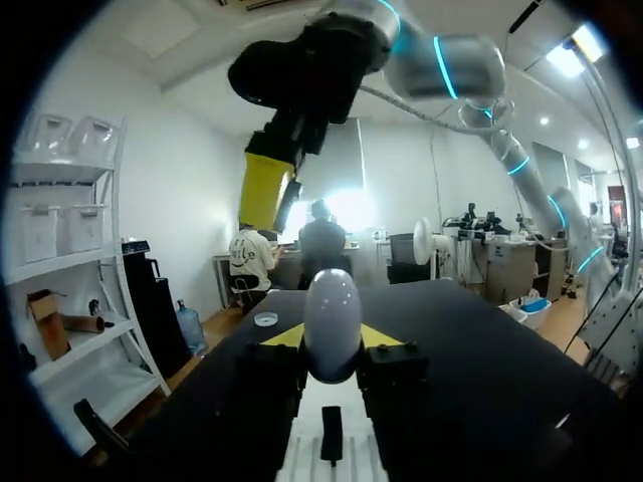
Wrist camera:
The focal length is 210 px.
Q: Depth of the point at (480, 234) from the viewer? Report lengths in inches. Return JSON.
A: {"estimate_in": 67.7}
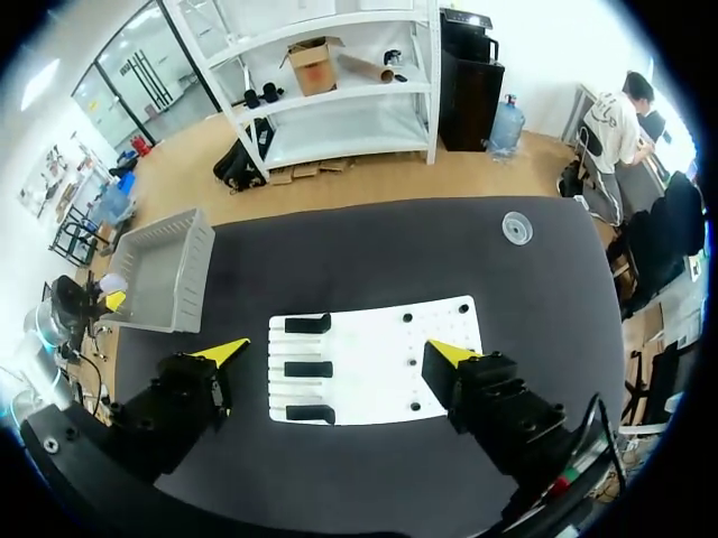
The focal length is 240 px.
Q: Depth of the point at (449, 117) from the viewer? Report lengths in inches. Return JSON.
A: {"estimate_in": 48.7}
